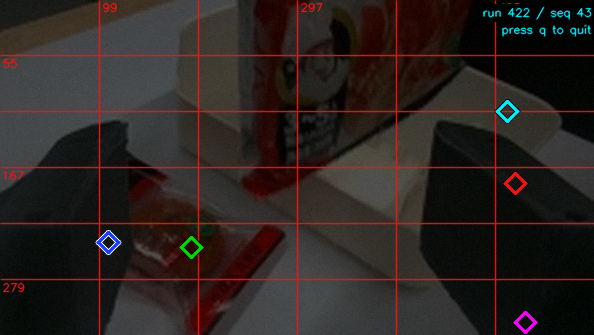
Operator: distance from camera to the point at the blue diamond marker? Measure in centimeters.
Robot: About 9.0cm
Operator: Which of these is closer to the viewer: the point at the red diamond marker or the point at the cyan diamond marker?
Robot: The point at the red diamond marker
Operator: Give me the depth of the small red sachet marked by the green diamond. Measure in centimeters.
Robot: About 32.6cm
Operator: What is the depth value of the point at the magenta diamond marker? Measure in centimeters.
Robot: About 8.2cm
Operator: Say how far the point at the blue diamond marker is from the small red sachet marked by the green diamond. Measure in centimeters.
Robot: About 24.0cm
